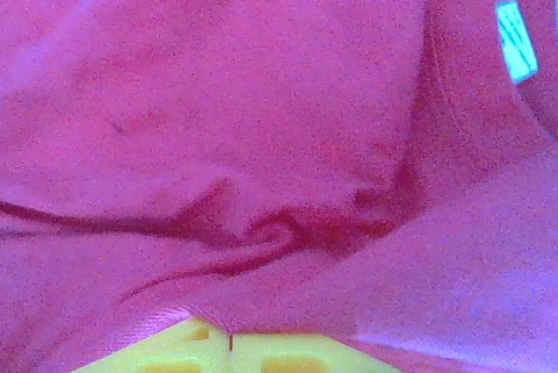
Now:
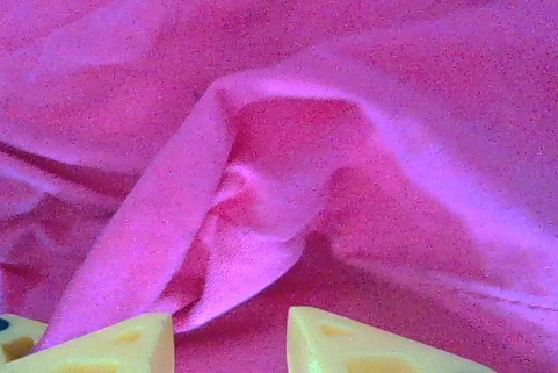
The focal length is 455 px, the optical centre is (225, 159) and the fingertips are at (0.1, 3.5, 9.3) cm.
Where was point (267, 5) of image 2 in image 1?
[180, 40]
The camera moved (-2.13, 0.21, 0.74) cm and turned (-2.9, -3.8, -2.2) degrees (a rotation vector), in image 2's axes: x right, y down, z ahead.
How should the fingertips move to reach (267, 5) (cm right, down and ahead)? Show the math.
Same point in image 1: (180, 40)
Lens distortion: small
Without the rotation = (180, 40) rotated by (2.9, 3.8, 2.2) degrees = (215, 14)
Disparity in x = 215 - 267 = -52 px
Pixels from centre = 215 - 225 = -10 px
Depth = (focal length * move right - pixels from centre * move ahead) / disparity = (455 * (-2.13) - (-10) * 0.74) / (-52) = (-969.15 - (-7.4)) / (-52) = -961.75 / (-52) = 18.5 cm
Right of the camera = (x - centre x) * depth / focal length = (267 - 225) * 18.5 / 455 = 1.7 cm
Down from the camera = (y - centre y) * depth / focal length = (5 - 159) * 18.5 / 455 = -6.3 cm
Offset = (right, down, depth) - fingertips = (1.7, -6.3, 18.5) - (0.1, 3.5, 9.3) = (1.6, -9.8, 9.2) cm
If I closed now, would that point be between the fingertips? no
